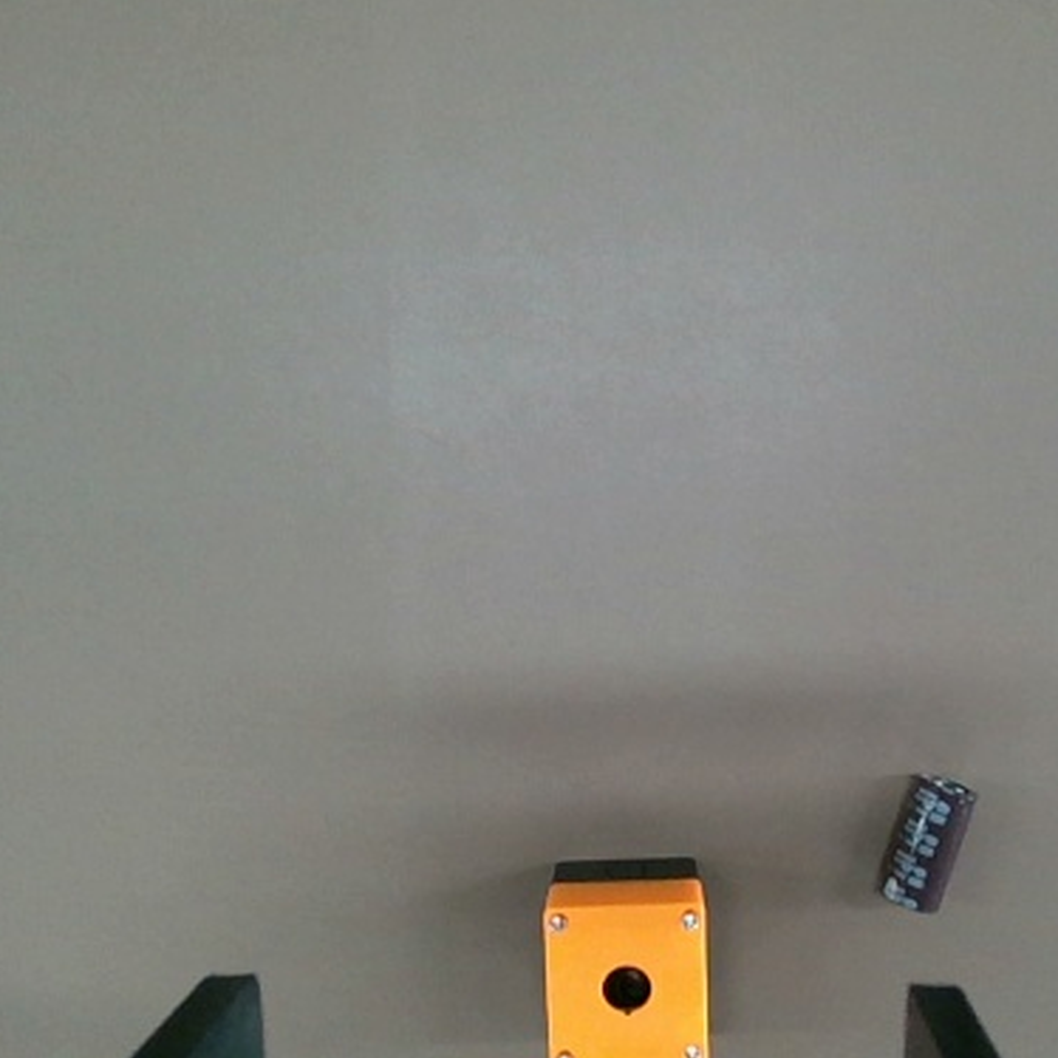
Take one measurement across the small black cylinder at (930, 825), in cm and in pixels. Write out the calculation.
Physical span ≈ 6.6 cm
Edge pixels: (903, 907), (946, 778)
Apparent span = √((946 - 903)² + (907 - 778)²) = 136 px
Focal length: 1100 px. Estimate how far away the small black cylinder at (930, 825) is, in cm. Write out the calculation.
Depth = focal length · physical span / apparent span = 1100 · 6.6 / 136 = 53.4 cm
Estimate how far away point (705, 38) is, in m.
0.49
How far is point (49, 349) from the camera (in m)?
0.50
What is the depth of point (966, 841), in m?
0.55
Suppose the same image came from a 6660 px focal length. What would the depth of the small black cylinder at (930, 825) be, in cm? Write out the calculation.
Depth = focal length · physical span / apparent span = 6660 · 6.6 / 136 = 323.2 cm
